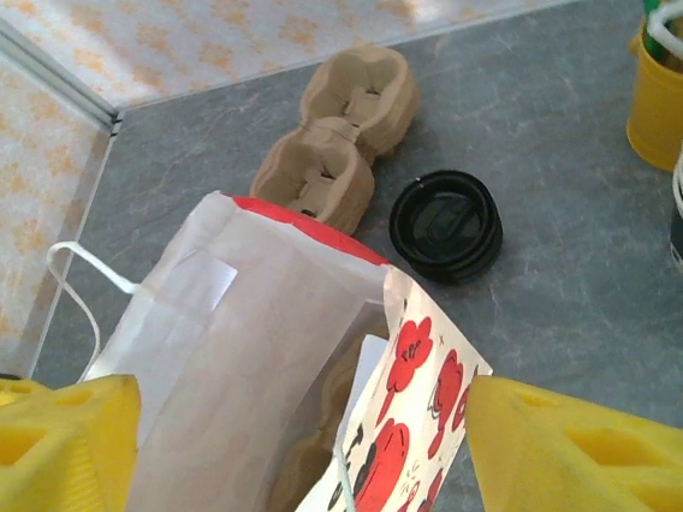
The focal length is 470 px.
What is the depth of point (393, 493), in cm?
25.1
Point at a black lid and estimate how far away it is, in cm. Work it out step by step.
Pixel: (446, 226)
Endpoints: (426, 175), (464, 281)
Size in pixels = √((464 − 426)² + (281 − 175)²) = 113 px
Actual size ≈ 9.8 cm
Depth = focal length × actual size / size in pixels = 470 × 9.8 / 113 = 40.8 cm
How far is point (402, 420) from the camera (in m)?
0.227
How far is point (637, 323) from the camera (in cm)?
35.6
